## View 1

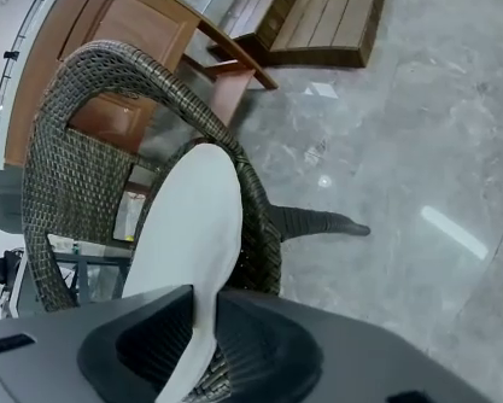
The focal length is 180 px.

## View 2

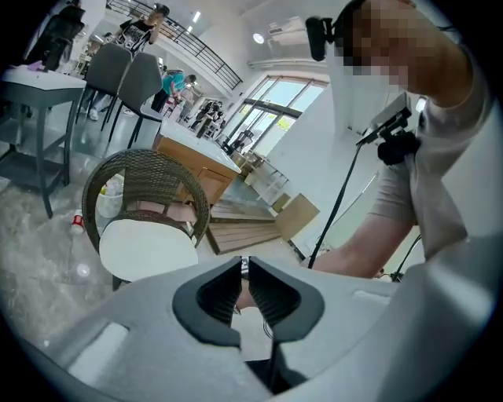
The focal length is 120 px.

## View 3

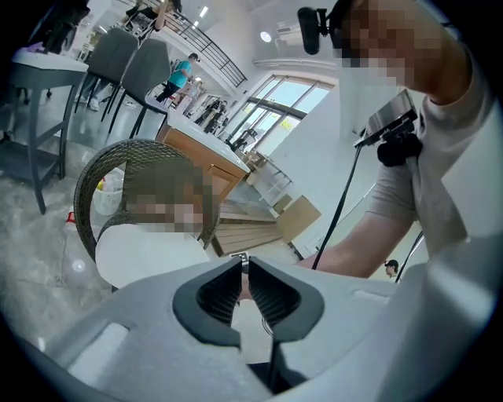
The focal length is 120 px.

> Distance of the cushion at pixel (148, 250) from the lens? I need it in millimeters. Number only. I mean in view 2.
364
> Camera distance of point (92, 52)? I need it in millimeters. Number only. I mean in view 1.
125
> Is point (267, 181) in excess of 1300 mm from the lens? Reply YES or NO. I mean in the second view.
YES
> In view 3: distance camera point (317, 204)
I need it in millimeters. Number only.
2376
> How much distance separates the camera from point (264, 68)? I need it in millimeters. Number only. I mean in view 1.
724
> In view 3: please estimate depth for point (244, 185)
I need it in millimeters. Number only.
2676
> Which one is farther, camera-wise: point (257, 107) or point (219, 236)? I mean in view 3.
point (257, 107)
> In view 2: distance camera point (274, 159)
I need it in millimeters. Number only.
3141
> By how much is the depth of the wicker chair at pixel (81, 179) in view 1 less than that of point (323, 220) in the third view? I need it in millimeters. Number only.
1953
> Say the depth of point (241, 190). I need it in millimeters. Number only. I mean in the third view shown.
2228
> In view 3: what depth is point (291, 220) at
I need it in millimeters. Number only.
2570
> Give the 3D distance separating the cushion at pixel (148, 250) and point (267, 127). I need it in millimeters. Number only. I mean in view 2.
4572
